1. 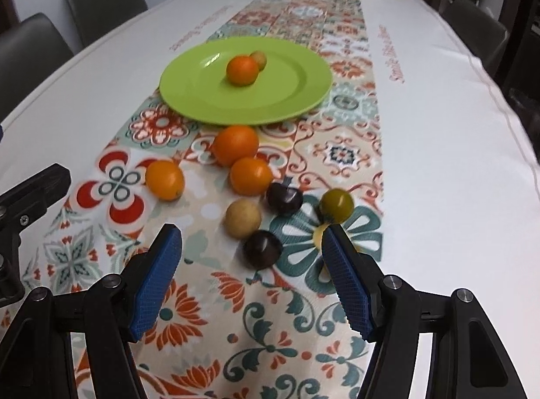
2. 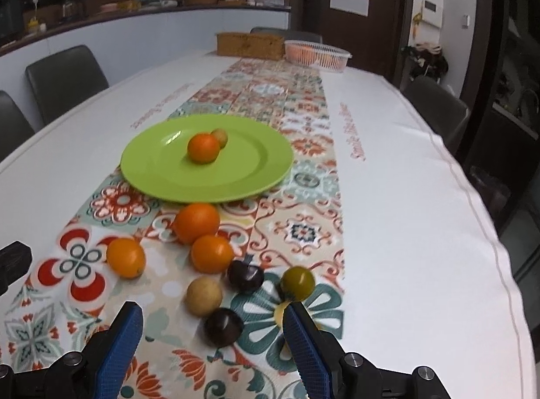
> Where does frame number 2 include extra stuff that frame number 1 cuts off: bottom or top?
top
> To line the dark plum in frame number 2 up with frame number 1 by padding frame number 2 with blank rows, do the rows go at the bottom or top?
bottom
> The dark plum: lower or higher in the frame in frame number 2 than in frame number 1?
lower
